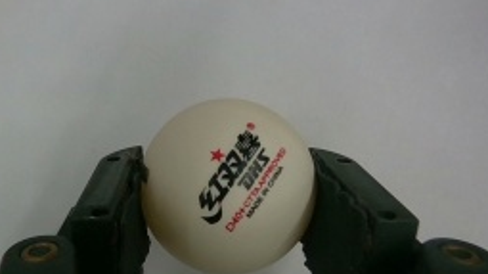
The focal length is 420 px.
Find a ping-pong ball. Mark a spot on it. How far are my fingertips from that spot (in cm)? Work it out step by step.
Where the fingertips would meet: pixel (221, 196), depth ~ 11.4 cm
Ping-pong ball: pixel (228, 186), depth ~ 7.2 cm
Forward = object depth - fingertip depth = 7.2 - 11.4 = -4.2 cm
Right of the fingertips ~ -0.2 cm
Down from the fingertips ~ -0.4 cm
Straight-line distance = sqrt(forward**2 + right**2 + down**2) = sqrt((-4.2)**2 + (-0.2)**2 + (-0.4)**2) = 4.2 cm
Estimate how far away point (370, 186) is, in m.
0.07
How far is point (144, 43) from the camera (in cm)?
17.3
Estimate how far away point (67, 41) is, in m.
0.17
